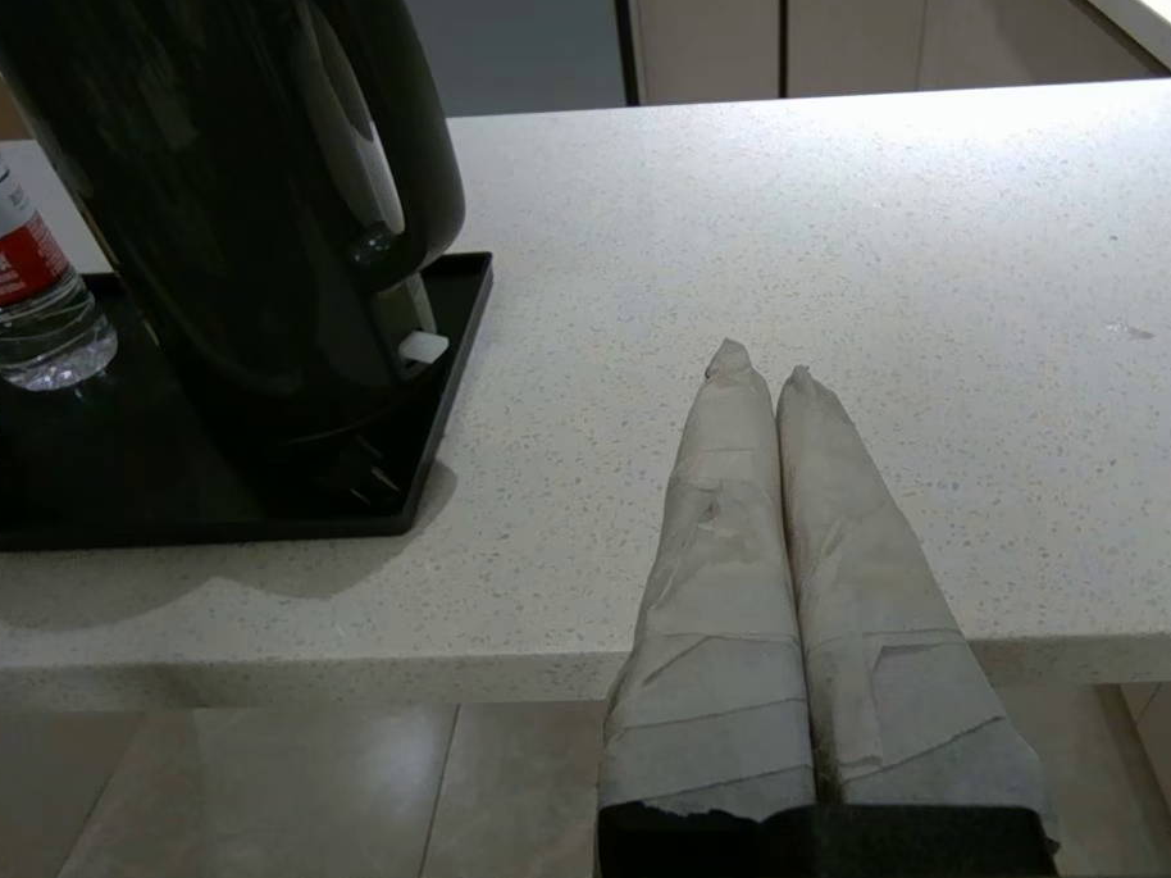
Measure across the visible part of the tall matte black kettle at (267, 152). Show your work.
Real span ≈ 15.5 cm
Edges: (104, 242), (425, 66)
Span in pixels = √((425 - 104)² + (242 - 66)²) = 366 px
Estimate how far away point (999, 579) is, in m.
0.35
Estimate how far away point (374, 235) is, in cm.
37.5
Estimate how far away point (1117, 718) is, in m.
1.14
